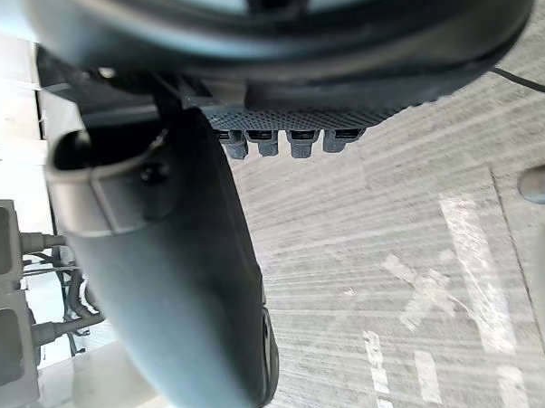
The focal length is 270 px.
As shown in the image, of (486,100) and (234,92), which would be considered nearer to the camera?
(234,92)

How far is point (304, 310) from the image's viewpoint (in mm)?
818

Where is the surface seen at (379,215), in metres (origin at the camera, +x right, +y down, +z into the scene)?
(0.255, 0.029, 0.644)

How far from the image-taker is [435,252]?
0.571 metres

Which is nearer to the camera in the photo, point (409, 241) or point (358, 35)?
point (358, 35)

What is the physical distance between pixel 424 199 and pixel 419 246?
4.13 inches

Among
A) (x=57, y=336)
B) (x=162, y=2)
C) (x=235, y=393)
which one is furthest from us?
(x=57, y=336)

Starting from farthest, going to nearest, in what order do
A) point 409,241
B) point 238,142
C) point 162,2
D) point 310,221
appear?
point 310,221 > point 409,241 > point 238,142 > point 162,2

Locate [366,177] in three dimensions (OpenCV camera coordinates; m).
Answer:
(0.226, -0.063, 0.656)

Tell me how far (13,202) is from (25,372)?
0.543 meters

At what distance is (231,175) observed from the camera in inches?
2.81

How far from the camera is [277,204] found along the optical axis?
0.853 m

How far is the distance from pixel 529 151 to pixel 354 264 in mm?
419

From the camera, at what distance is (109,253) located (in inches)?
2.06

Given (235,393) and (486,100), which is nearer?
(235,393)

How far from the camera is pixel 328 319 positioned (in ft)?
2.519

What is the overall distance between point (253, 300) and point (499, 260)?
0.612 meters

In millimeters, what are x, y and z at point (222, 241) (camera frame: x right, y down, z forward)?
(-11, 8, 61)

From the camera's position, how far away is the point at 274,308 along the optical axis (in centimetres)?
90.1

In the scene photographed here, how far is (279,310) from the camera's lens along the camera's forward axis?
88.9cm

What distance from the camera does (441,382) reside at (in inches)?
22.92

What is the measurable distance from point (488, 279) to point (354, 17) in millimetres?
640
